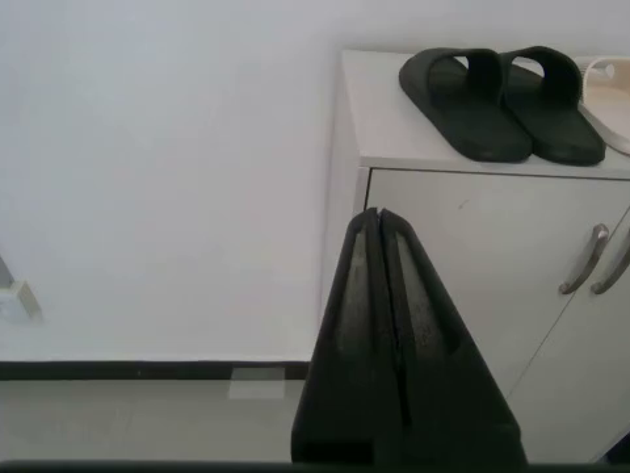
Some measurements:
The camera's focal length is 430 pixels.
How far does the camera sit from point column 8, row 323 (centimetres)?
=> Approximately 80.3 cm.
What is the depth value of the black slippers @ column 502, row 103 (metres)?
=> Approximately 0.371 m.
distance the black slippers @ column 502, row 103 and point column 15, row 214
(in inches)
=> Approximately 26.7 in.
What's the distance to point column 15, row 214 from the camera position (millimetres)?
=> Approximately 655 mm.
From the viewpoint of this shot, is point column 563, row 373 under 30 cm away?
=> No.
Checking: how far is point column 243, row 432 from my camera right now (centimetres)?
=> Approximately 85.1 cm.
